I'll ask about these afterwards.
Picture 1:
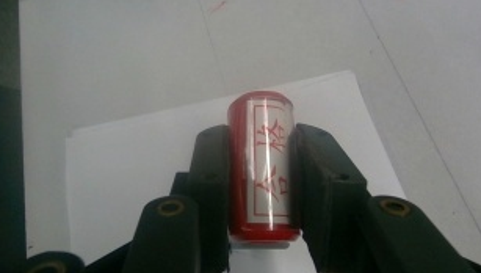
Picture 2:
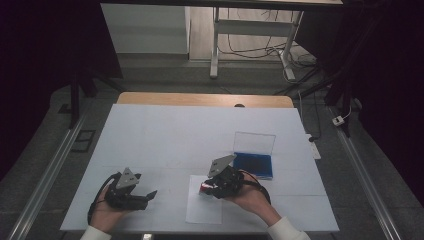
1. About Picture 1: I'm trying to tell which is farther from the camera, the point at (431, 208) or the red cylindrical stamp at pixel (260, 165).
point at (431, 208)
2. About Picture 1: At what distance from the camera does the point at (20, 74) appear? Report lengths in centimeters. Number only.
18.3
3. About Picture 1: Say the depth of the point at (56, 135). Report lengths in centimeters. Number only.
16.9
